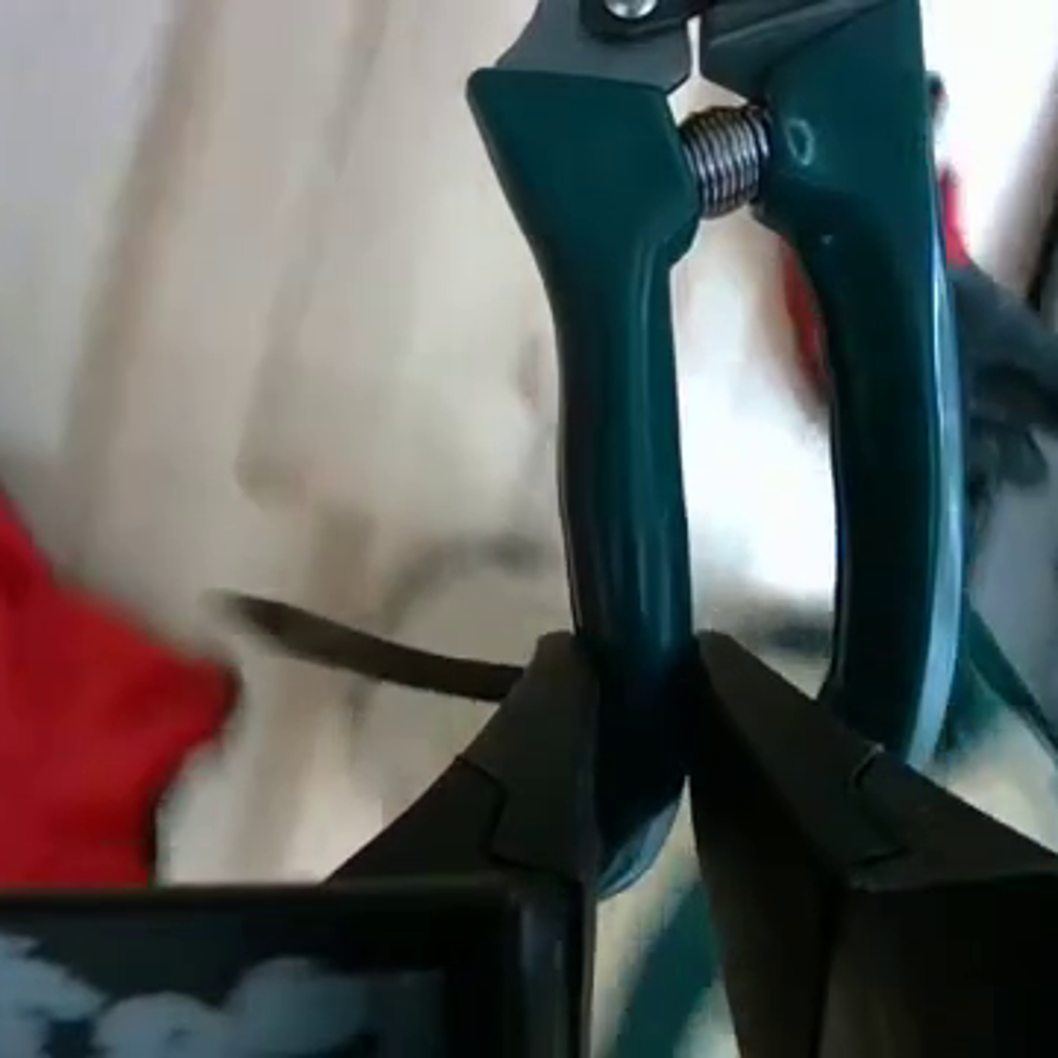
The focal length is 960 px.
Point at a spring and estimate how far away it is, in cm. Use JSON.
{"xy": [724, 133], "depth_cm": 10.0}
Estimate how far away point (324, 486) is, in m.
0.267
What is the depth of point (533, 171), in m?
0.099
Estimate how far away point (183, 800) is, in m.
0.261
